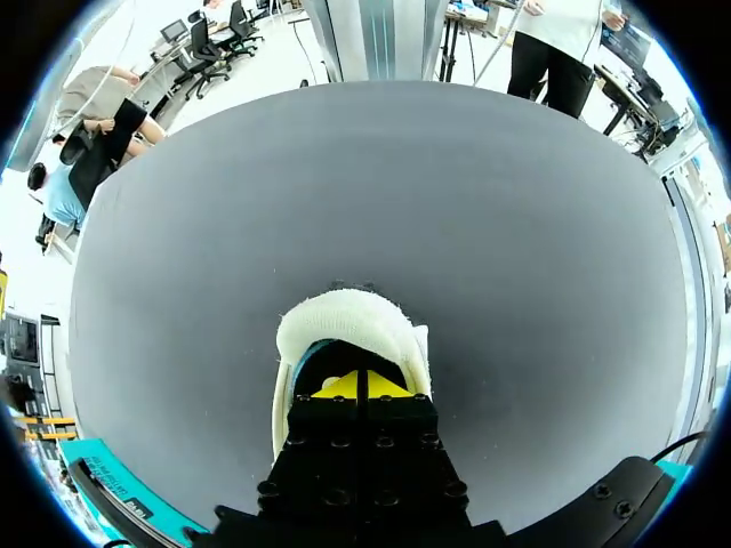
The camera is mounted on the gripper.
<question>Report the point-to-point distance between the mid-table shoe located at (343, 322) and the spot at pixel (292, 172).</question>
<answer>~21 centimetres.</answer>
<question>Tell me how far it is between the spot at pixel (350, 319) and the spot at pixel (440, 247).</question>
<answer>~14 centimetres.</answer>
<question>In this picture, how far from the camera is the spot at pixel (162, 251)?</question>
<answer>~23 centimetres.</answer>
<question>Can you tell if the mid-table shoe located at (343, 322) is more than 20 centimetres away from the camera?</question>
<answer>No.</answer>
<question>How far from the camera would you say the spot at pixel (481, 192) is?</question>
<answer>~21 centimetres.</answer>
